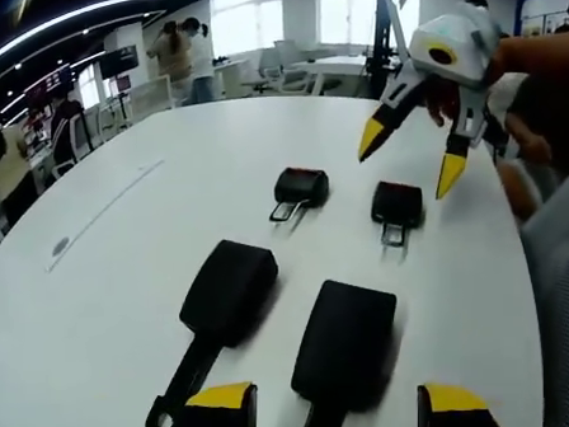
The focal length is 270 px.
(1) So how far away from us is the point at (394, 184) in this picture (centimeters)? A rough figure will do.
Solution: The point at (394, 184) sits about 26 cm away.
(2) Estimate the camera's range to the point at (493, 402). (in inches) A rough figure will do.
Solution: It's 4 in away.
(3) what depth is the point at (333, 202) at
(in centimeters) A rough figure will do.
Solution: About 29 cm from the camera.
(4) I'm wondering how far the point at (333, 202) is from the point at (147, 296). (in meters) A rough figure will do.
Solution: approx 0.21 m
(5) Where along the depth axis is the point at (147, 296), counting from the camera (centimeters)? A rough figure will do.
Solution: Somewhere near 22 cm.
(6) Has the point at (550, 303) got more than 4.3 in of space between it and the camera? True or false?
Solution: true
